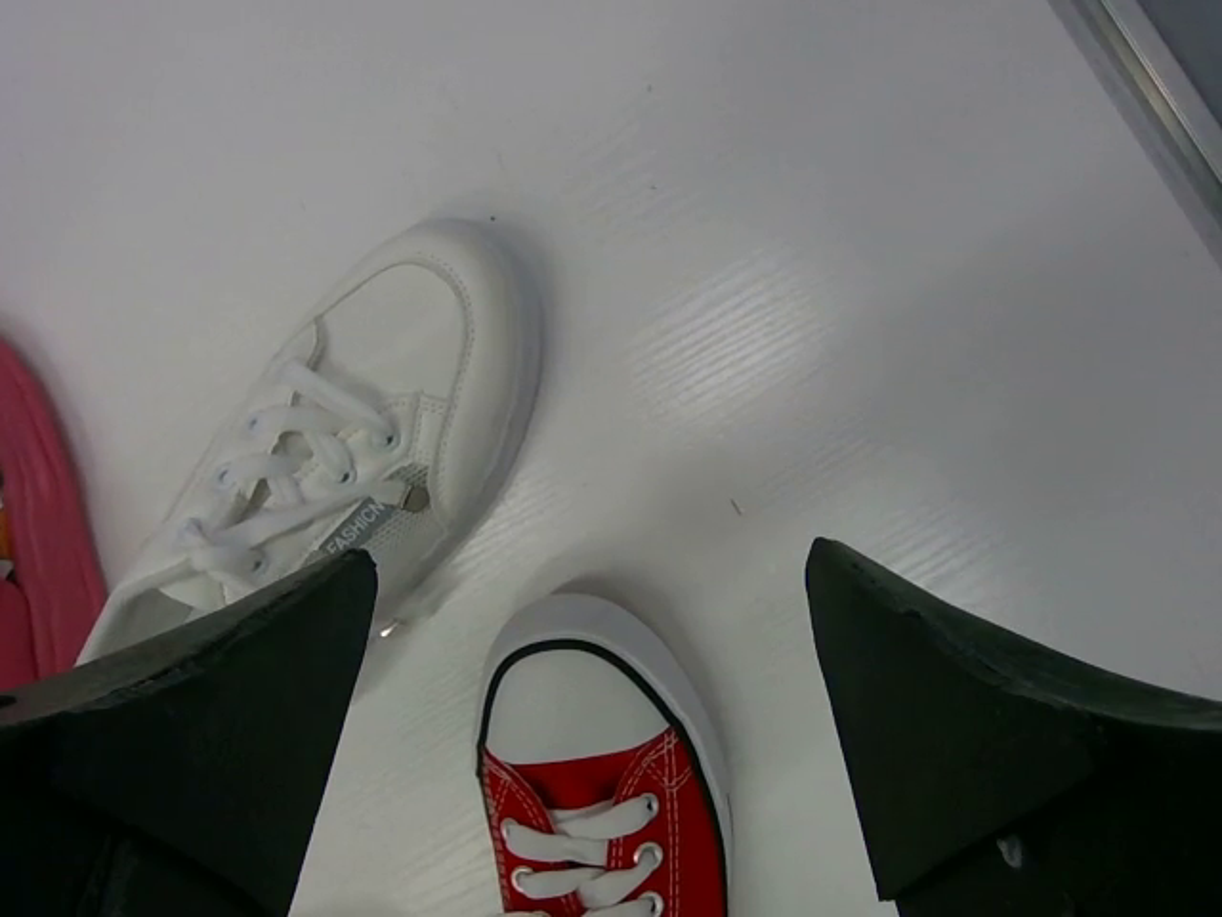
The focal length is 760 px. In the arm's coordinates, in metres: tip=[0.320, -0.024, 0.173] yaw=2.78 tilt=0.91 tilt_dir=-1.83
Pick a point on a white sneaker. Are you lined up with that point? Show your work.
White sneaker: pixel (375, 438)
Where the gripper would land if lowered vertically: (650, 523)
Gap right in the picture ≈ -0.088 m
Gap up in the picture ≈ 0.032 m
Picture right, in the arm's axes = (cos(yaw), sin(yaw)) = (cos(2.78), sin(2.78)) = (-0.935, 0.354)
Picture up, in the arm's axes = (-sin(yaw), cos(yaw)) = (-0.354, -0.935)
Move = gap right × picture right + gap up × picture up = -0.088 × (-0.935, 0.354) + 0.032 × (-0.354, -0.935) = (0.071, -0.061) m
Target = tip + move = (0.320, -0.024) + (0.071, -0.061) = (0.391, -0.085) m
Length of the move = √(0.071² + (-0.061)²) = 0.094 m
Lined up (within 0.02 m)? 0.094 ≥ 0.02, so no
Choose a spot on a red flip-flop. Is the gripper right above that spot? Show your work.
Red flip-flop: pixel (52, 600)
Where the gripper would land if lowered vertically: (650, 523)
Gap right in the picture ≈ -0.237 m
Gap up in the picture ≈ -0.029 m
Picture right, in the arm's axes = (cos(yaw), sin(yaw)) = (cos(2.78), sin(2.78)) = (-0.935, 0.354)
Picture up, in the arm's axes = (-sin(yaw), cos(yaw)) = (-0.354, -0.935)
Move = gap right × picture right + gap up × picture up = -0.237 × (-0.935, 0.354) + (-0.029) × (-0.354, -0.935) = (0.232, -0.057) m
Target = tip + move = (0.320, -0.024) + (0.232, -0.057) = (0.552, -0.081) m
Length of the move = √(0.232² + (-0.057)²) = 0.239 m
Lined up (within 0.02 m)? 0.239 ≥ 0.02, so no
